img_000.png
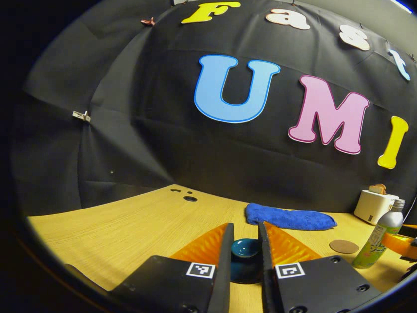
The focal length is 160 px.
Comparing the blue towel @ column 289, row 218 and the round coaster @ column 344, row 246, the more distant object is the blue towel.
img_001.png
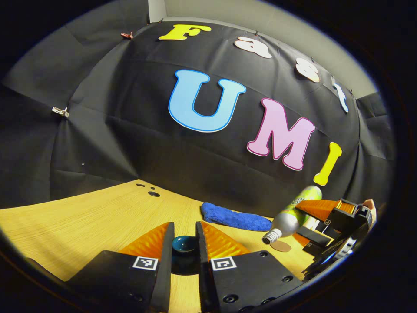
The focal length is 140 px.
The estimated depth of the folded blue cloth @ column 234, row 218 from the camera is 19 inches.
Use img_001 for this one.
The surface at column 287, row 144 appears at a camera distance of 24 inches.
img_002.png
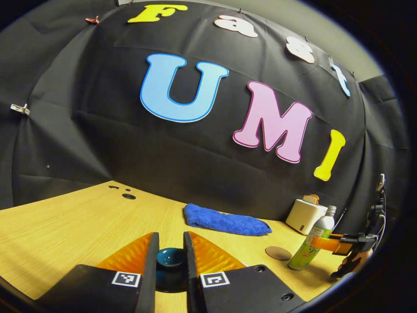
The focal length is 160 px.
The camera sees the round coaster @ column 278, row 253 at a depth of 13 inches.
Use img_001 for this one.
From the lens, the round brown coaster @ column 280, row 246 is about 13 inches away.
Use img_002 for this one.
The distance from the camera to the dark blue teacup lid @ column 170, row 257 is 4 inches.
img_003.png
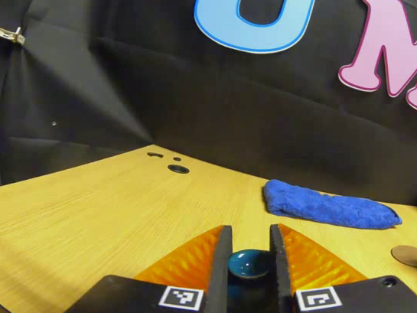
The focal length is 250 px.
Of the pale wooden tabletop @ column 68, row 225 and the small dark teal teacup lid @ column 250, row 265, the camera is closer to the small dark teal teacup lid.
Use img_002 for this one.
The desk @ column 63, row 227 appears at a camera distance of 7 inches.
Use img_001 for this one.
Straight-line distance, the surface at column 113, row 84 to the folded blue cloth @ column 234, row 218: 35 inches.
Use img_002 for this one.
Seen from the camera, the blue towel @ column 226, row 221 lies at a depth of 20 inches.
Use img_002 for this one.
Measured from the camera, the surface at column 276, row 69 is 24 inches away.
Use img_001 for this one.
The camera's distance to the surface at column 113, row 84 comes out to 19 inches.
